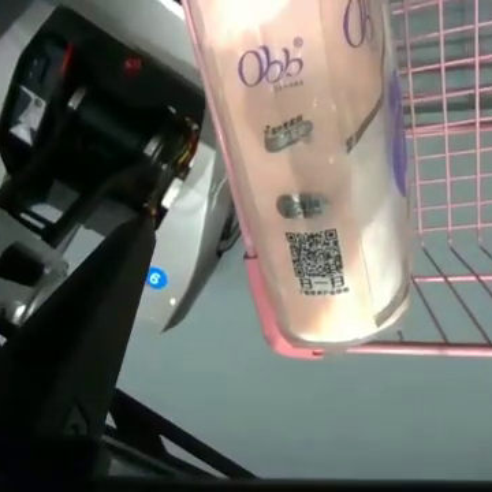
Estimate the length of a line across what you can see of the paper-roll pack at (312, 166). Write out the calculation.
Actual size ~ 9.4 cm
Edge pixels: (230, 178), (405, 154)
Apparent size = sqrt((405 - 230)**2 + (178 - 154)**2) = 177 px
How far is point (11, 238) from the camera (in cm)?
39.2
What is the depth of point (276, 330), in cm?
28.9
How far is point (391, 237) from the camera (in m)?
0.241
